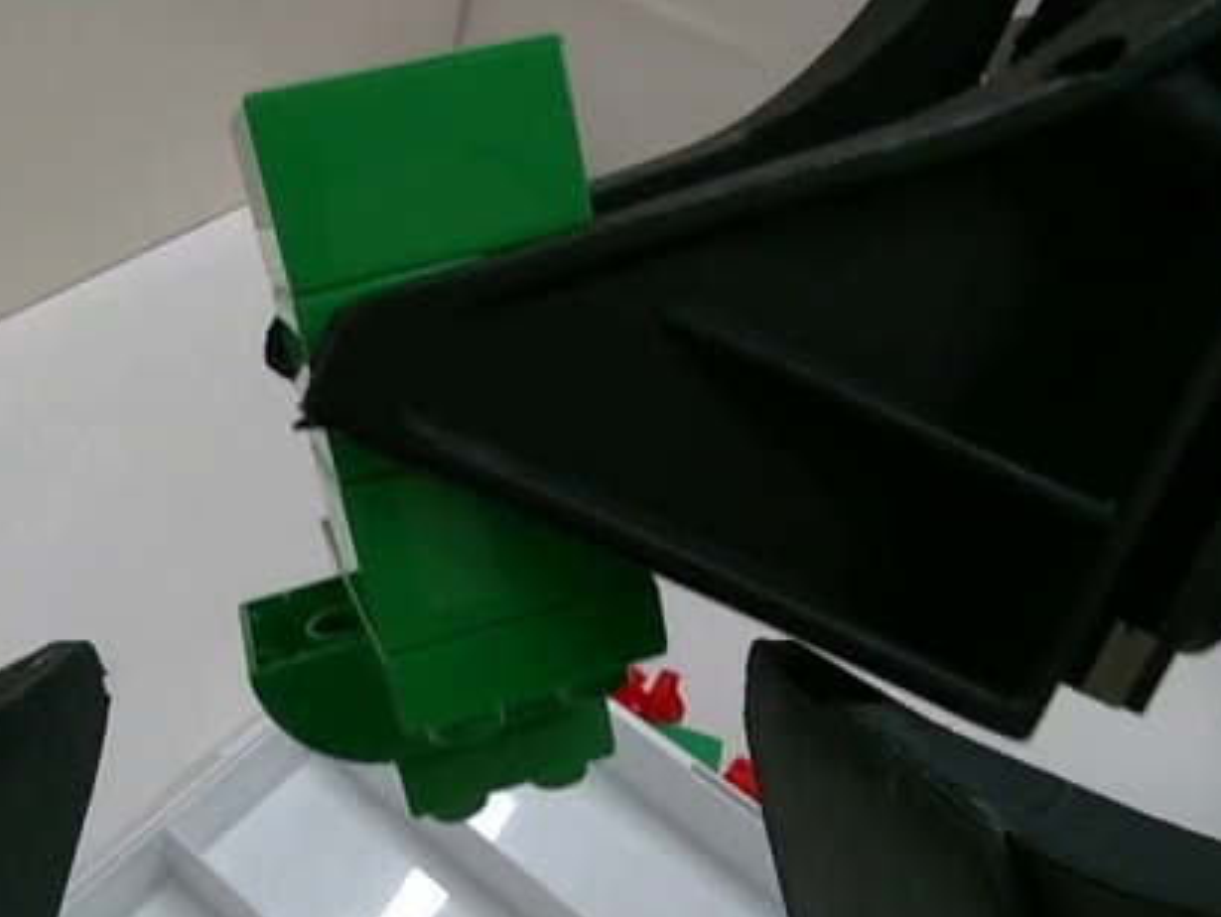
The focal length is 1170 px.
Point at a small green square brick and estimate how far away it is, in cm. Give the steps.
Position in the image: (415, 165)
Edge pixels: (252, 200), (576, 135)
Apparent size = √((576 − 252)² + (200 − 135)²) = 330 px
Actual size ≈ 3.4 cm
Distance from the camera = focal length × actual size ÷ apparent size = 1170 × 3.4 ÷ 330 = 12.1 cm
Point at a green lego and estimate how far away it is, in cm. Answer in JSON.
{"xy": [474, 638], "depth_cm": 13.4}
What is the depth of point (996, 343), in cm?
11.9
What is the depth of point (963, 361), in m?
0.119
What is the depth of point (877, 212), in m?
0.115
